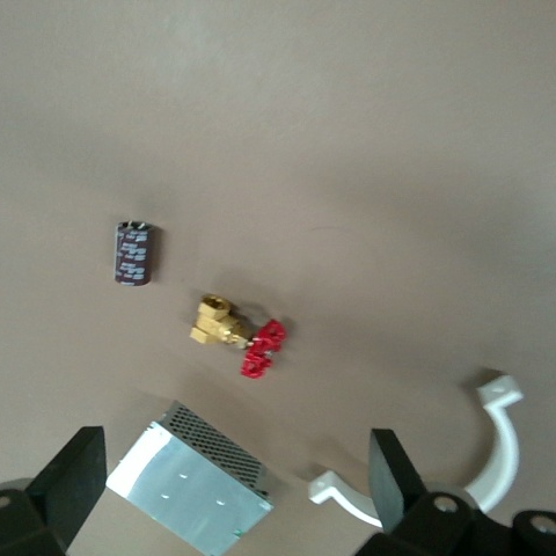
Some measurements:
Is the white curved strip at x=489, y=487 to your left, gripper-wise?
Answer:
No.
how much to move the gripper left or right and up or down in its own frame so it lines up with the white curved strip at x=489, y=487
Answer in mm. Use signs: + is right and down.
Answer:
196, 125
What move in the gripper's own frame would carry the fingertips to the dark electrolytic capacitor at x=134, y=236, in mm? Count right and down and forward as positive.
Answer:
-92, -82, 193
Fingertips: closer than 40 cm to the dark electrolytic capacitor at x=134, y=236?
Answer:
Yes.
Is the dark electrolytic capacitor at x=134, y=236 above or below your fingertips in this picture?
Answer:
Above.
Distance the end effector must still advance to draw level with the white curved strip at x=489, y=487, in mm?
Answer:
196
